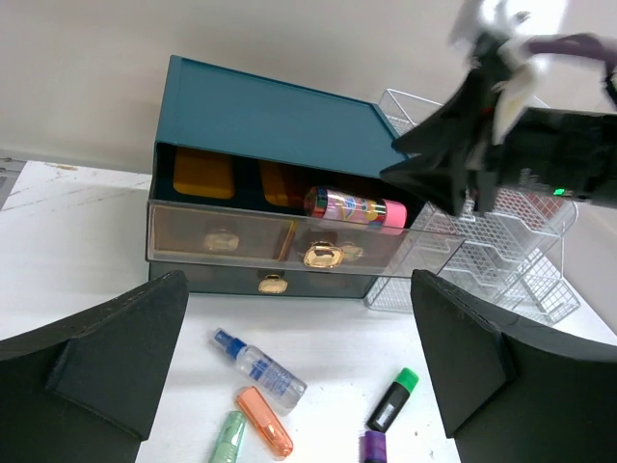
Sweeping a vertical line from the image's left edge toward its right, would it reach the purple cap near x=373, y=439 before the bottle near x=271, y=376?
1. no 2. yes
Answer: 1. no
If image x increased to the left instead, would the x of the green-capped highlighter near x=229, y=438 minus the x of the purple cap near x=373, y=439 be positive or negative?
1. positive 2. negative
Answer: 1. positive
